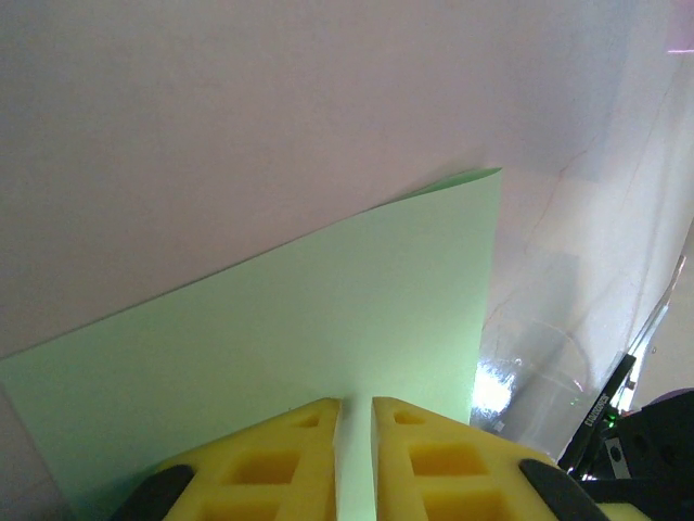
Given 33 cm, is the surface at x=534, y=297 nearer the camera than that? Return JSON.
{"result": true}

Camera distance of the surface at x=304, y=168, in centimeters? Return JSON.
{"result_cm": 6.6}

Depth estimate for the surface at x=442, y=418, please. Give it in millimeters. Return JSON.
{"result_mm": 79}

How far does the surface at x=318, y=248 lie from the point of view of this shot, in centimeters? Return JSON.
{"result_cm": 7.3}

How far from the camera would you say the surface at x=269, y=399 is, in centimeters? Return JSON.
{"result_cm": 7.7}

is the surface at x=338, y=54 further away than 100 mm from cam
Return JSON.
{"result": false}

